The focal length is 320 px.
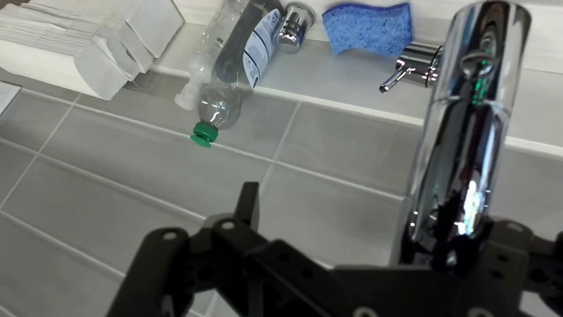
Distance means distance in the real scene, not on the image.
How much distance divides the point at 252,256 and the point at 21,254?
0.542m

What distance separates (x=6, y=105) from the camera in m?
0.614

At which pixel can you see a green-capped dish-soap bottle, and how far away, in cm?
(235, 62), 41.1 cm

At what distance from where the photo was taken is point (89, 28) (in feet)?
1.532

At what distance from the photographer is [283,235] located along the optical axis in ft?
1.298

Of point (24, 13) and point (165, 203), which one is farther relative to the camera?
point (24, 13)

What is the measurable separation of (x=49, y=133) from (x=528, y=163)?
71.4 centimetres

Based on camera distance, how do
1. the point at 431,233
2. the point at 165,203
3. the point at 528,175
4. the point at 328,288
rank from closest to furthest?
1. the point at 328,288
2. the point at 431,233
3. the point at 528,175
4. the point at 165,203

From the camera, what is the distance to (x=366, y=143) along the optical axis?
0.420m

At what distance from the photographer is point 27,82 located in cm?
63.1

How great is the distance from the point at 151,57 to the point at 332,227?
16.03 inches

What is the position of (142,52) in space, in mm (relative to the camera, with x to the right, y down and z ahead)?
(-228, -173, 520)

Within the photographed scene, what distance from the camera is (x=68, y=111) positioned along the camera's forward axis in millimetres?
574

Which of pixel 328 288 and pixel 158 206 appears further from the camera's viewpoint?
pixel 158 206

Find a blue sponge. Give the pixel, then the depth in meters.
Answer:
[367,29], 0.418 meters

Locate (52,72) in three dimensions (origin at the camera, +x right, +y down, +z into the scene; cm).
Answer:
(-34.4, -13.0, 48.0)

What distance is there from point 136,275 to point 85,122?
56.0cm

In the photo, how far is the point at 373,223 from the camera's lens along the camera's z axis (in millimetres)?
380

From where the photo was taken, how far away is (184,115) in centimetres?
50.8
